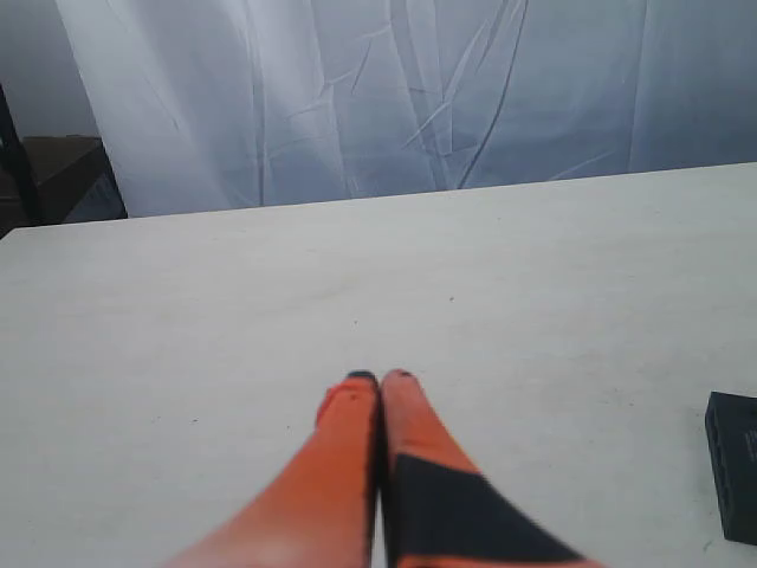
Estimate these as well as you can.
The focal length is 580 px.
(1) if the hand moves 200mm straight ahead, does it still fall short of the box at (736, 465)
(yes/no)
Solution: No.
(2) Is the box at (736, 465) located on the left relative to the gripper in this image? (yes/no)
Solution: No.
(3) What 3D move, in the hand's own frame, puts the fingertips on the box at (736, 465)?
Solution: 182mm right, then 133mm down, then 144mm forward.
